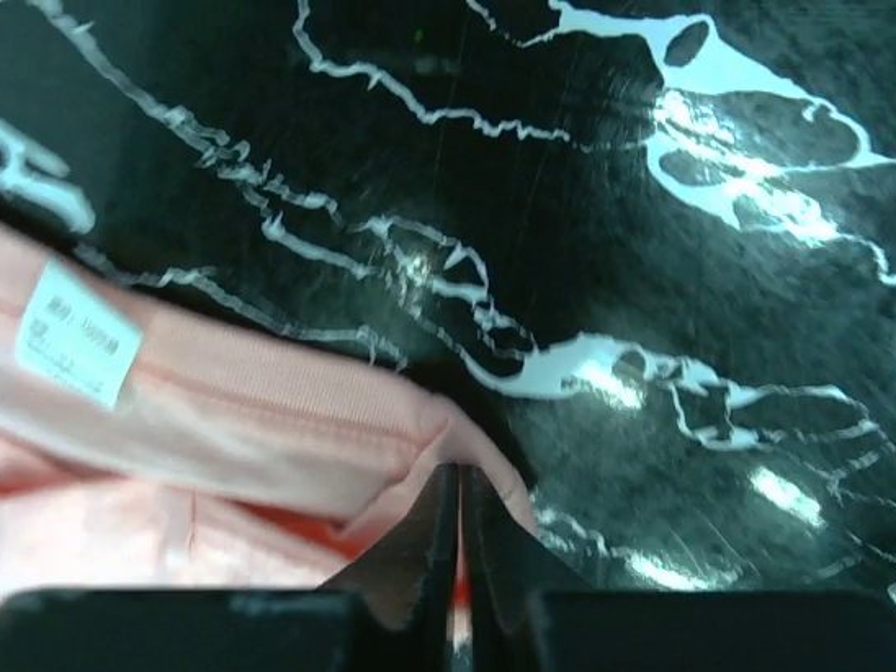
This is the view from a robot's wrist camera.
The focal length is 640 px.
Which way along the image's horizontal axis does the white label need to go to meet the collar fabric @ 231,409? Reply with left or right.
right
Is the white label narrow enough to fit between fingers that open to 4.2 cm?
yes
